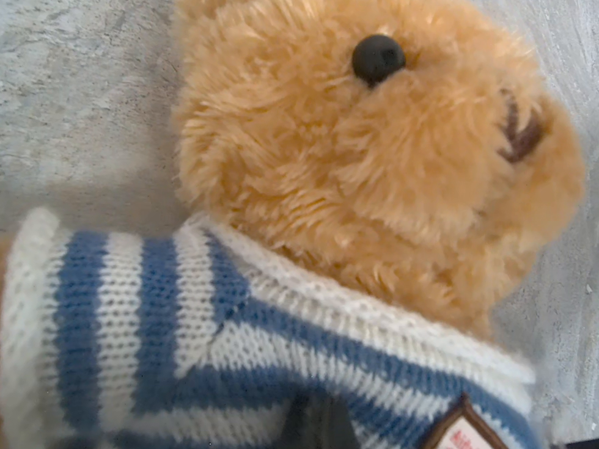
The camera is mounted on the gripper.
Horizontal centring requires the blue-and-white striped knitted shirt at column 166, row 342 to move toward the right.
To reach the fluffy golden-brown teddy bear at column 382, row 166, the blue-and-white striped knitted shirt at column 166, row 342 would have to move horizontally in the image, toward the right.
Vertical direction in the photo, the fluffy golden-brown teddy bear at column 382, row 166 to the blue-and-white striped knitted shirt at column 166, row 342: down.
